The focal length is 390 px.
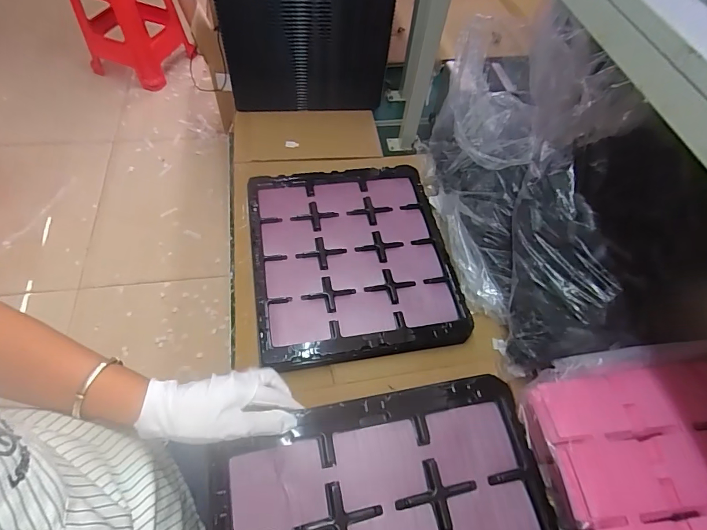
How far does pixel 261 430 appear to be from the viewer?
1.256ft

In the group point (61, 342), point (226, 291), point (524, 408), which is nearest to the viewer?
point (61, 342)

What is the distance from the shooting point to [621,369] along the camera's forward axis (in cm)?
50.4

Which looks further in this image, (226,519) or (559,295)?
(559,295)

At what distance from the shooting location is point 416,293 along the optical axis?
0.660m

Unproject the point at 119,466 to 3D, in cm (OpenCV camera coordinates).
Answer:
(-20.4, 17.6, 34.3)

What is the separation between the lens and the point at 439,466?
1.375ft

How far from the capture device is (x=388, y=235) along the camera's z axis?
2.340 ft

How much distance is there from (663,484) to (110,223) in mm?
1806

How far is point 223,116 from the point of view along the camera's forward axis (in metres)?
1.755

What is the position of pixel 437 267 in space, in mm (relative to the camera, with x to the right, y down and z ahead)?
(145, 5, 682)

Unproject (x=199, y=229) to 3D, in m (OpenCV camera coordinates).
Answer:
(-0.615, -0.140, 1.574)

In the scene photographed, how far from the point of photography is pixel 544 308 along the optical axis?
1.784 ft

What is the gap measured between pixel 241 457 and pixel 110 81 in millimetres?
2236

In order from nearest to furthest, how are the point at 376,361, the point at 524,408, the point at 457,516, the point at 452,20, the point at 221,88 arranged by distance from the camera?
the point at 457,516
the point at 524,408
the point at 376,361
the point at 452,20
the point at 221,88

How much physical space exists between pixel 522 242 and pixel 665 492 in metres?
0.329

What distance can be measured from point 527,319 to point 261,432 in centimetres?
39.5

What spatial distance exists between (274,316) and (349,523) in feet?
1.025

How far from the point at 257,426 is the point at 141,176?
5.483 ft

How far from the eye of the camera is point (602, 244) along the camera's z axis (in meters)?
0.513

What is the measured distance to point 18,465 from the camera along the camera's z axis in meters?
0.207

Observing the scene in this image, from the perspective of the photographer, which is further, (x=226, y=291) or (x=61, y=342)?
(x=226, y=291)

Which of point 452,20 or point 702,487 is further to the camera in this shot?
point 452,20
